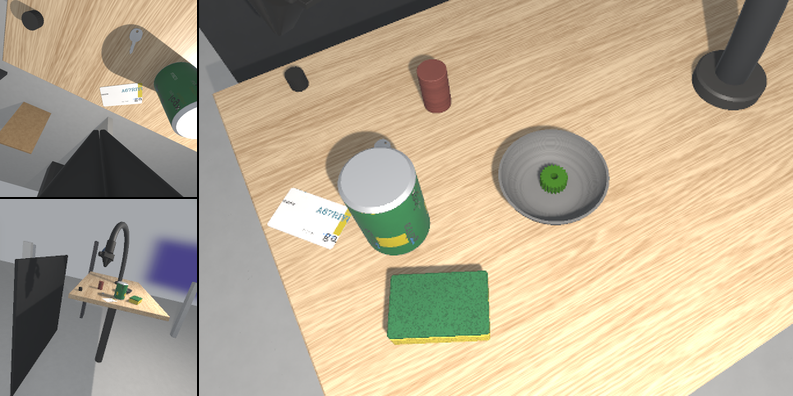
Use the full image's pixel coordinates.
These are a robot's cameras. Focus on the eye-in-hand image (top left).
Q: More than 32 cm between the camera and the key at 135,37?
A: no
Q: Distance from the cap at 32,19 to the key at 135,37?
A: 15.9 cm
Q: distance camera the can at 190,101
A: 16.8 cm
Q: Pick the farther one: the cap at 32,19 or the card at 122,94.
A: the card
Q: How far back is the spot at 69,147 relative to the spot at 53,37, as seen by the camera?
A: 193.4 cm
Q: how far is the card at 122,94 from the can at 190,101 in real life
A: 13.9 cm
